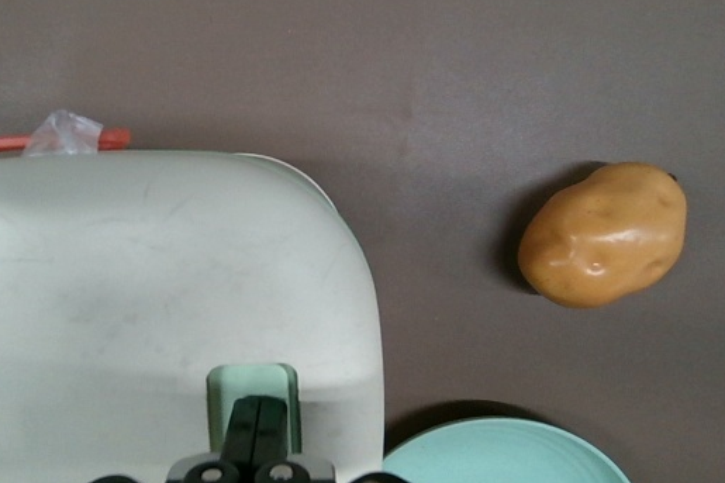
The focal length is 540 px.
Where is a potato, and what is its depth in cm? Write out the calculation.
Position in the image: (604, 234)
Edges: (527, 282), (684, 193)
Apparent size = √((684 - 527)² + (282 - 193)²) = 180 px
Physical size ≈ 9.1 cm
Depth = focal length · physical size / apparent size = 540 · 9.1 / 180 = 27.3 cm
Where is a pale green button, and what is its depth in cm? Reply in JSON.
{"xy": [255, 390], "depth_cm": 15.4}
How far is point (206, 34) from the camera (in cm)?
32.2
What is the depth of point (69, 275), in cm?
15.0
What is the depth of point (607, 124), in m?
0.322
